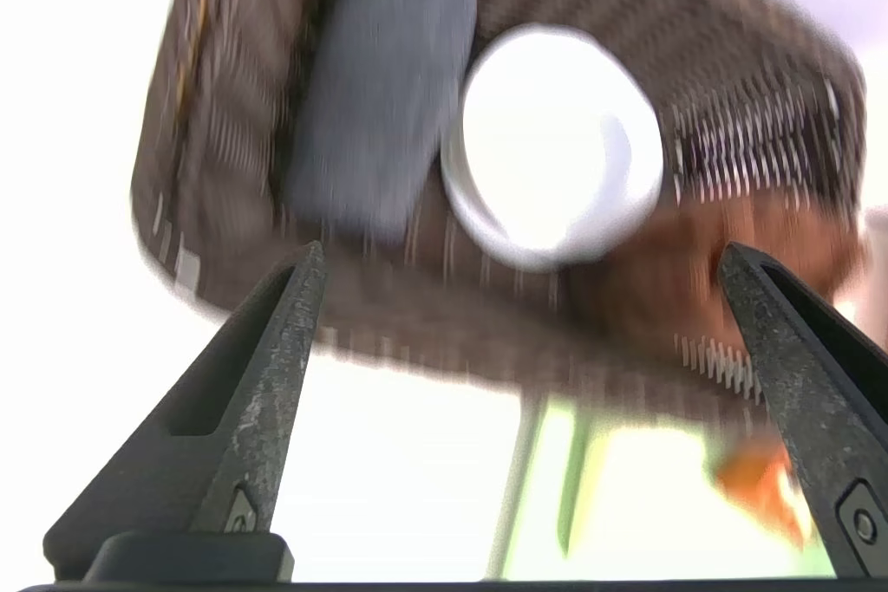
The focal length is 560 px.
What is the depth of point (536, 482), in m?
0.31
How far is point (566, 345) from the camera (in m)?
0.24
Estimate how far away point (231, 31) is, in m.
0.17
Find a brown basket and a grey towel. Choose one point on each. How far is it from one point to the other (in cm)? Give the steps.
Brown basket: at (734, 66), depth ~ 29.0 cm
Grey towel: at (380, 105), depth ~ 21.6 cm
Gap across the image ~ 17.8 cm
Depth gap = 29.0 - 21.6 = 7.4 cm
Straight-line distance = sqrt(gap across the image**2 + depth gap**2) = sqrt(17.8**2 + 7.4**2) = 19.3 cm
